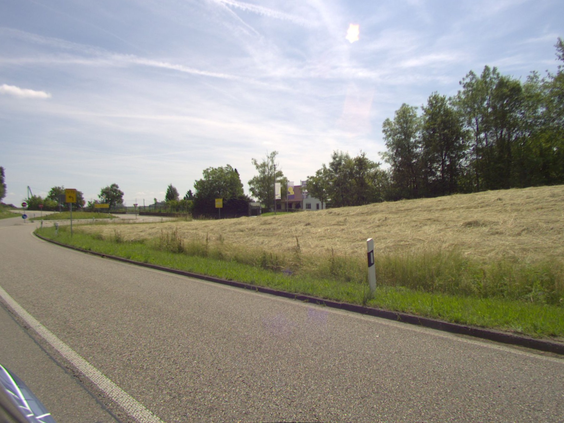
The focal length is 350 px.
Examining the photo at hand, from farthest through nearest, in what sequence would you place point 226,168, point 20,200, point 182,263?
point 226,168 → point 20,200 → point 182,263

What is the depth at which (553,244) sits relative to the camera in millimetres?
8372

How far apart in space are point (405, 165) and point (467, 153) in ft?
17.1

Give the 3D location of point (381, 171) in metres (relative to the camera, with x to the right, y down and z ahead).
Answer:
(10.02, -3.86, 34.92)

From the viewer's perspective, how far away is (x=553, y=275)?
595 cm

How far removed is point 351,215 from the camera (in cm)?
1709

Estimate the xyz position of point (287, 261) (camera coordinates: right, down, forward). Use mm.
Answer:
(165, 1372, 9887)

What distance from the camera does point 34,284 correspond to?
8371 mm

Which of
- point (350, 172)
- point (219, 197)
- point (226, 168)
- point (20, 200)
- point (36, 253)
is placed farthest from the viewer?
point (226, 168)

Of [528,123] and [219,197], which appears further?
[219,197]

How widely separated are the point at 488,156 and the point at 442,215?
703 inches

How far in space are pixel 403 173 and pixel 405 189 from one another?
186cm

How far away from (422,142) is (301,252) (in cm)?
2480

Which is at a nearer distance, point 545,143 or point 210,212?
point 545,143

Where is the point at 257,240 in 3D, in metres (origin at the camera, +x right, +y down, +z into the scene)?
(-0.99, 1.16, 14.41)

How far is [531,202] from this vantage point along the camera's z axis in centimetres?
1222

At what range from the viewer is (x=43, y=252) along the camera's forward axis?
16577mm

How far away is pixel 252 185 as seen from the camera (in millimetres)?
77371

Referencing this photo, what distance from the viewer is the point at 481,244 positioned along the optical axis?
9304 millimetres

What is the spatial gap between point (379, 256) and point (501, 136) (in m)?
24.2

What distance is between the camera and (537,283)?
20.1 ft

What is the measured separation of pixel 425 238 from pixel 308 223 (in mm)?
6993

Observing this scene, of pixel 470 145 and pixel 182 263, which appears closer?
pixel 182 263
